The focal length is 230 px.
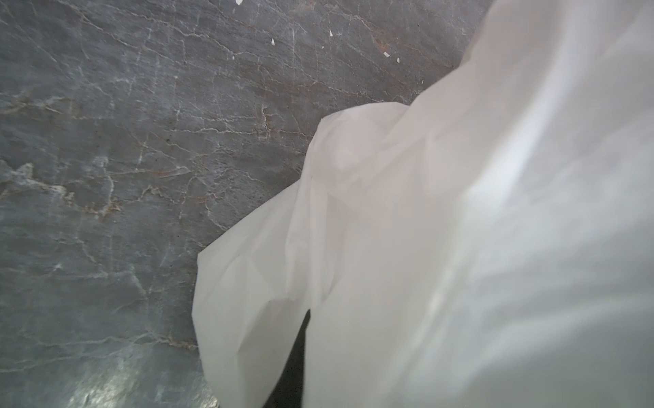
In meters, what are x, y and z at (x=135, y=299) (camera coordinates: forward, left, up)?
(0.109, 0.091, -0.047)

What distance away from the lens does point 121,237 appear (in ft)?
0.362

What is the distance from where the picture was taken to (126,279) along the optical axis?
109mm

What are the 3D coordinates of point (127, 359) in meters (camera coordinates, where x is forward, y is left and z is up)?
(0.104, 0.091, -0.071)

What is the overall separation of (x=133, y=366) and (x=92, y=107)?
11.8cm

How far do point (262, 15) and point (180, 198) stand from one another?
132mm

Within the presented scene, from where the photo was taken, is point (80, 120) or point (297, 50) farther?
point (297, 50)

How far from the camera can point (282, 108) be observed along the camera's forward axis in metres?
0.158

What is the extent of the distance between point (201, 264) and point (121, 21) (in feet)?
0.431

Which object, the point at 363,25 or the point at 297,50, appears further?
the point at 363,25

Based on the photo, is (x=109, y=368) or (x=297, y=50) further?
(x=297, y=50)

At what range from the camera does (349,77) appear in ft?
0.620

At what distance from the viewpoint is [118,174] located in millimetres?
113

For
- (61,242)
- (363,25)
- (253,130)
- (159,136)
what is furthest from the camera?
(363,25)

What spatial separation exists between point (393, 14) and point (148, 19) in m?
0.207

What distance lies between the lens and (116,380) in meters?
0.102

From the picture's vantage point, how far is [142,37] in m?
0.128

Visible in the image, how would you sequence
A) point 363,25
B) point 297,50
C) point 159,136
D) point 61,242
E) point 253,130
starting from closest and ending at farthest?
point 61,242 → point 159,136 → point 253,130 → point 297,50 → point 363,25

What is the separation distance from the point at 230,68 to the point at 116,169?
0.084 m

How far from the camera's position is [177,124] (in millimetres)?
129

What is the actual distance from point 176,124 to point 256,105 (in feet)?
0.157

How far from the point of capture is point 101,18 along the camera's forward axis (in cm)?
12.1

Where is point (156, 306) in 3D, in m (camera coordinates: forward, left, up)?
(0.112, 0.083, -0.051)
